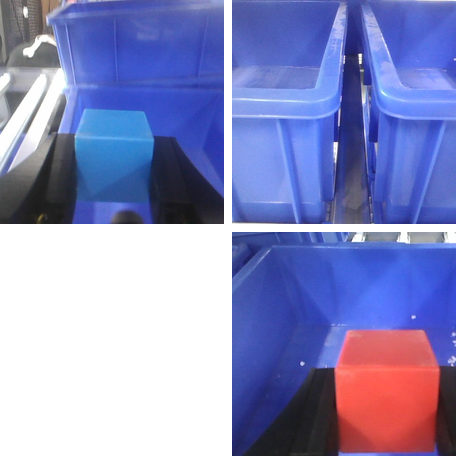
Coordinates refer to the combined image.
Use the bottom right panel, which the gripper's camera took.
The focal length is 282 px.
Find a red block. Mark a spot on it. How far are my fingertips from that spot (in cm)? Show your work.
Where the fingertips would meet: pixel (385, 380), depth ~ 12.0 cm
Red block: pixel (387, 390), depth ~ 9.7 cm
Forward = object depth - fingertip depth = 9.7 - 12.0 = -2.3 cm
Right of the fingertips ~ 0.1 cm
Down from the fingertips ~ -0.2 cm
Total distance = sqrt(forward**2 + right**2 + down**2) = sqrt((-2.3)**2 + 0.1**2 + (-0.2)**2) = 2.3 cm
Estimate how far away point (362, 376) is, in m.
0.10
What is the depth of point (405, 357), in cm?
10.1
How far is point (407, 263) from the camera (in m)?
0.46
